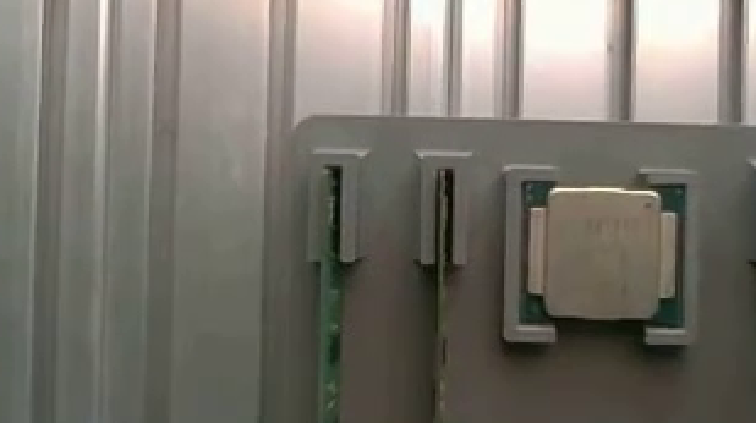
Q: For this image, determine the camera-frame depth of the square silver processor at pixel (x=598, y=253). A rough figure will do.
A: Roughly 32 cm.
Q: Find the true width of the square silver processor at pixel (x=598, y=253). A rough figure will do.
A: Probably around 4 cm.
